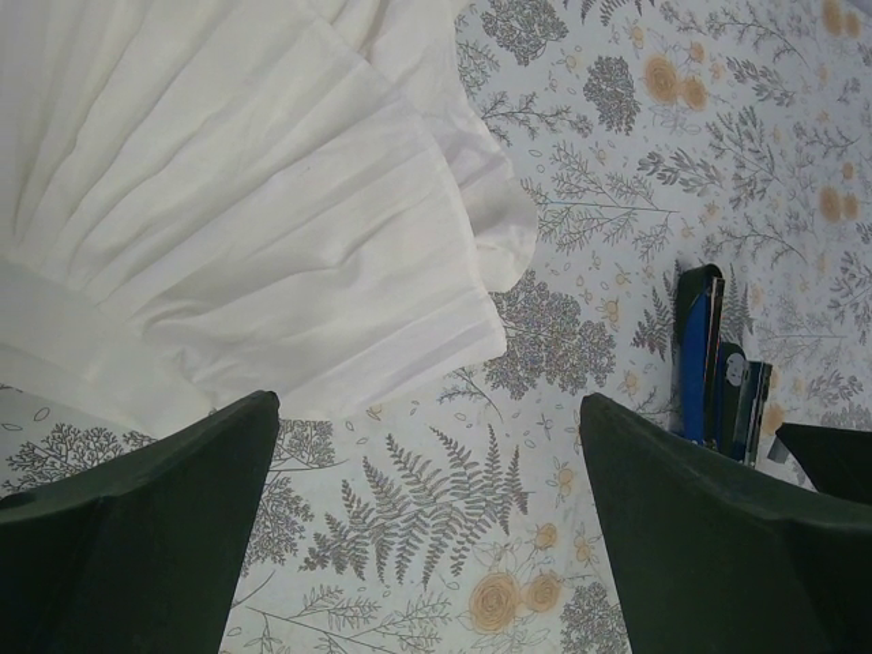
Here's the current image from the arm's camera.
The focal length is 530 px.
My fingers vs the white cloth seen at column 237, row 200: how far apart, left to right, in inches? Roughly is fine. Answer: Left by 4 inches
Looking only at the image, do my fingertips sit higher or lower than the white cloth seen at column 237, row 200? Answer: Lower
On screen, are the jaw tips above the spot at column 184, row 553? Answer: Yes
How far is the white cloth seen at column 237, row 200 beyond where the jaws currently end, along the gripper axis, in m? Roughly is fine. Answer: 0.14 metres
